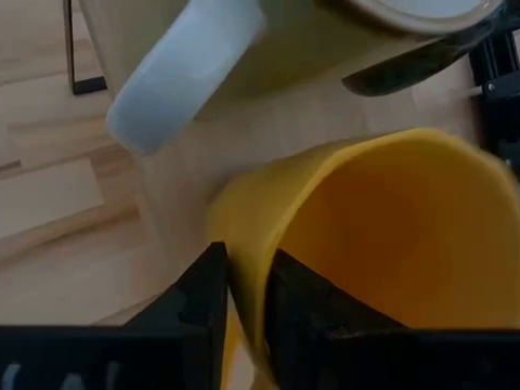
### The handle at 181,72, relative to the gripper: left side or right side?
Left

